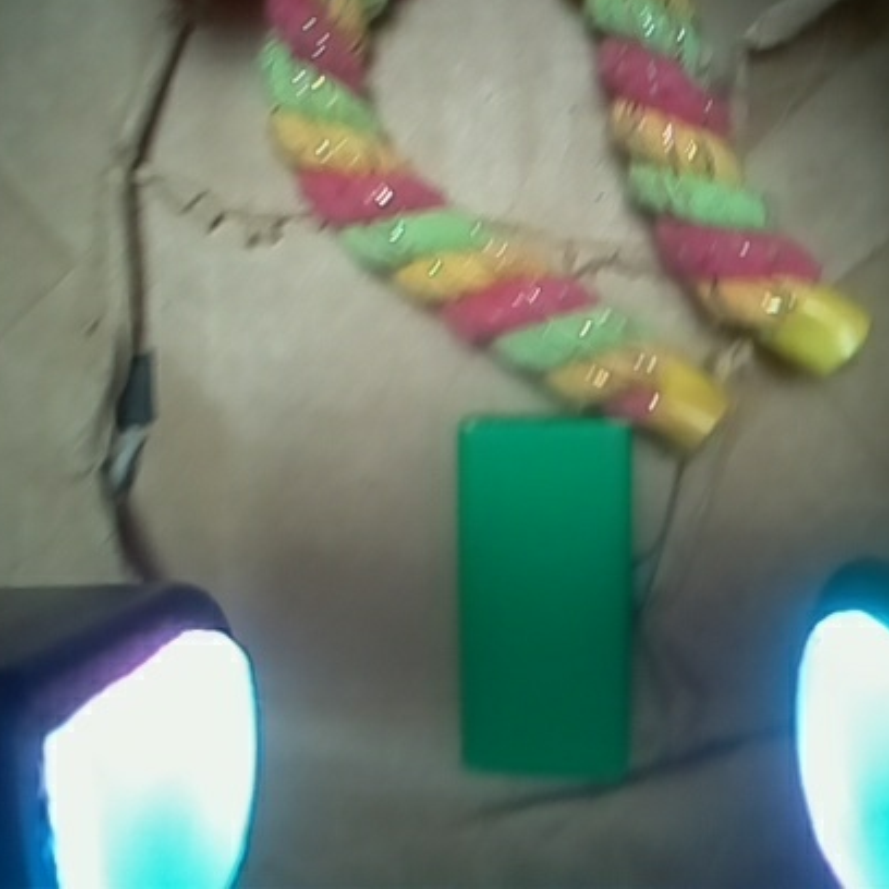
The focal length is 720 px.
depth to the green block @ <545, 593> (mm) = 119
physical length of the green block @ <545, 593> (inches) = 2.4
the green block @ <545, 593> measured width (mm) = 29
